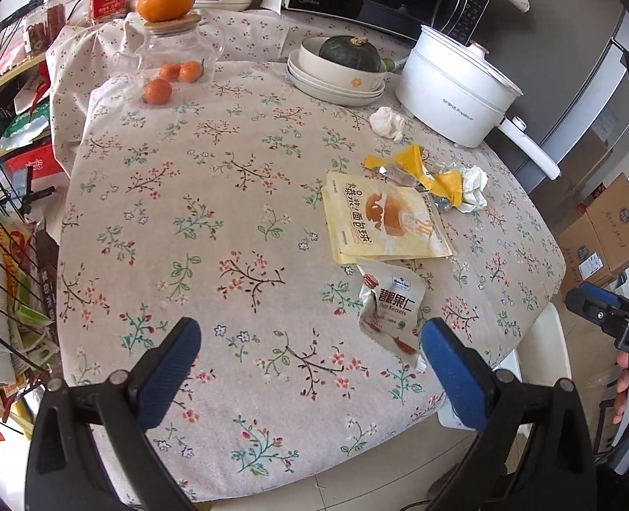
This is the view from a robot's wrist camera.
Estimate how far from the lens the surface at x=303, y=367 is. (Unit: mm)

187 mm

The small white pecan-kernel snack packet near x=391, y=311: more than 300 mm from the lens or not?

Nope

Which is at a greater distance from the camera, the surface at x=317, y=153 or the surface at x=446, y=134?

The surface at x=446, y=134

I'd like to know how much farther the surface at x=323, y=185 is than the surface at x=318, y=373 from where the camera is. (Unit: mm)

95 mm

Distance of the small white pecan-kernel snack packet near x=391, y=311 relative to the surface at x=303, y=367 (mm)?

86 mm

